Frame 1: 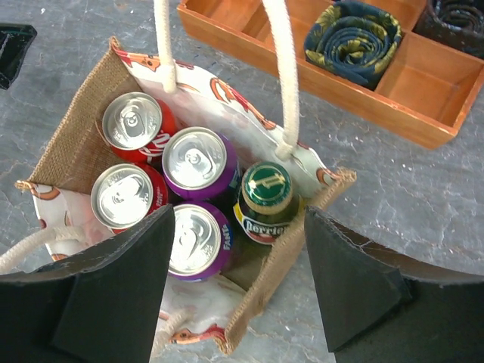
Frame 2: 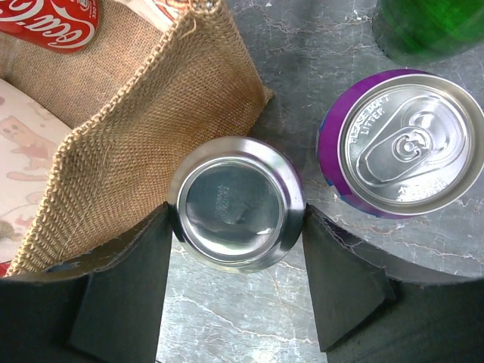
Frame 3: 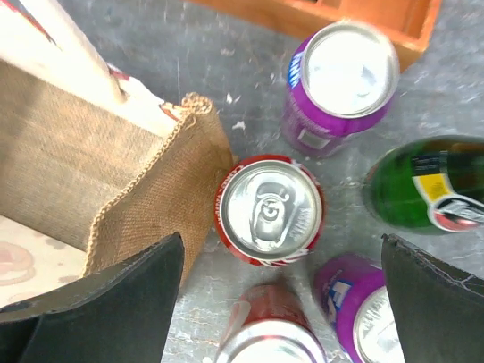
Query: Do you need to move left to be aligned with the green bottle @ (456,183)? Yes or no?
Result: No
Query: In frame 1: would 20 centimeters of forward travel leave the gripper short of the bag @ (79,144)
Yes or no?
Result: No
